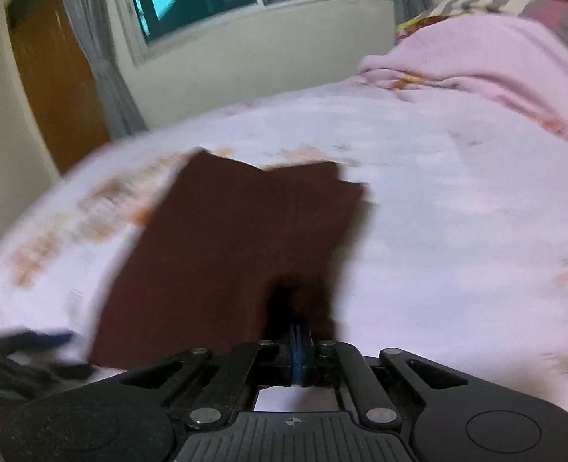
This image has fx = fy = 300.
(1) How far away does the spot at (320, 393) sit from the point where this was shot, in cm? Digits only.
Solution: 12.8
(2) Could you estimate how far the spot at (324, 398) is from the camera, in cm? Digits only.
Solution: 12.6
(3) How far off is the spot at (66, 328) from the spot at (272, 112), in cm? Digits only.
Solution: 61.3
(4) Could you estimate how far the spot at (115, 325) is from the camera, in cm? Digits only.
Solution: 20.8
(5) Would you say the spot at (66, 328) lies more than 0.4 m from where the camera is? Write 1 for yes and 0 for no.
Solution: 0
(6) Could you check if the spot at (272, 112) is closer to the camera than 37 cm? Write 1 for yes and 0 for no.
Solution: 0
